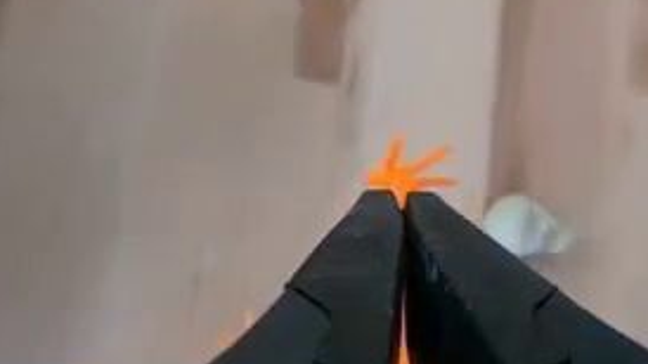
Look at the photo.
**Question:** Give me the range from the camera to the spot at <95, 206>. (Unit: inches) Roughly is fine. Number only.
**Answer:** 7

**Question:** Where along the depth axis is the spot at <582, 112>, counting from the camera? (Unit: inches) Roughly is fine. Number only.
**Answer:** 9

**Question:** Depth of the spot at <547, 69> from the viewer? (Unit: inches) Roughly is fine. Number only.
**Answer:** 8

